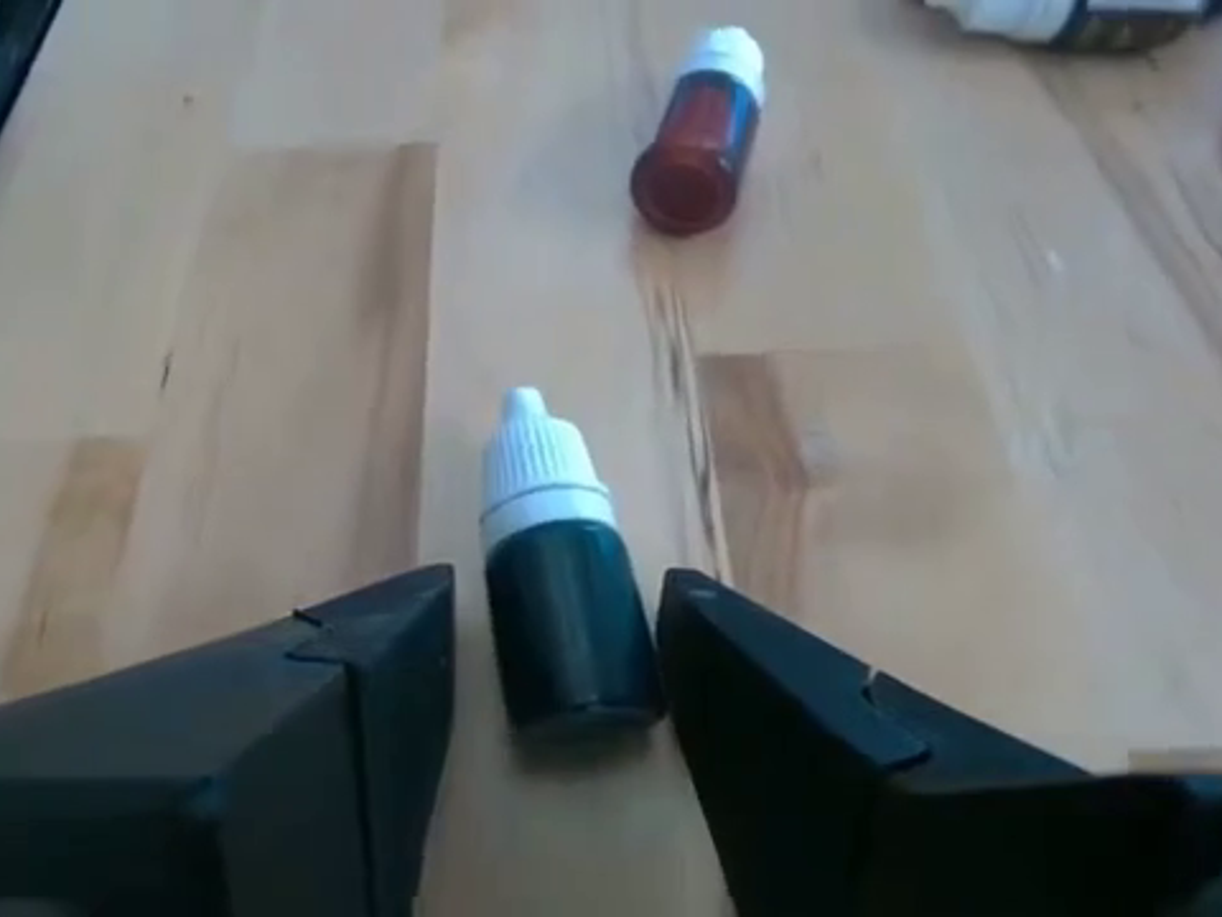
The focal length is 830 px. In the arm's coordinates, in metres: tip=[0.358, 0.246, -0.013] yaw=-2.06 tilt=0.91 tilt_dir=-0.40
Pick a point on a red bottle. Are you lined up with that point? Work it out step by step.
Red bottle: at (698, 141)
Going straight down, the gripper lands at: (574, 604)
Gap right in the image ≈ 0.022 m
Gap up in the image ≈ 0.069 m
Image right, in the arm's axes = (cos(yaw), sin(yaw)) = (cos(-2.06), sin(-2.06)) = (-0.470, -0.883)
Image up, in the arm's axes = (-sin(yaw), cos(yaw)) = (0.883, -0.470)
Move = gap right × image right + gap up × image up = 0.022 × (-0.470, -0.883) + 0.069 × (0.883, -0.470) = (0.051, -0.052) m
Goal = tip + move = (0.358, 0.246) + (0.051, -0.052) = (0.409, 0.194) m
Distance to move = √(0.051² + (-0.052)²) = 0.073 m
Lined up (within 0.02 m)? 0.073 ≥ 0.02, so no
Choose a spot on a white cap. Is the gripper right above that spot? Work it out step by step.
White cap: at (543, 469)
Going straight down, the gripper lands at: (574, 604)
Gap right in the image ≈ -0.003 m
Gap up in the image ≈ 0.011 m
Image right, in the arm's axes = (cos(yaw), sin(yaw)) = (cos(-2.06), sin(-2.06)) = (-0.470, -0.883)
Image up, in the arm's axes = (-sin(yaw), cos(yaw)) = (0.883, -0.470)
Move = gap right × image right + gap up × image up = -0.003 × (-0.470, -0.883) + 0.011 × (0.883, -0.470) = (0.011, -0.003) m
Goal = tip + move = (0.358, 0.246) + (0.011, -0.003) = (0.369, 0.243) m
Distance to move = √(0.011² + (-0.003)²) = 0.011 m
Lined up (within 0.02 m)? 0.011 < 0.02, so yes
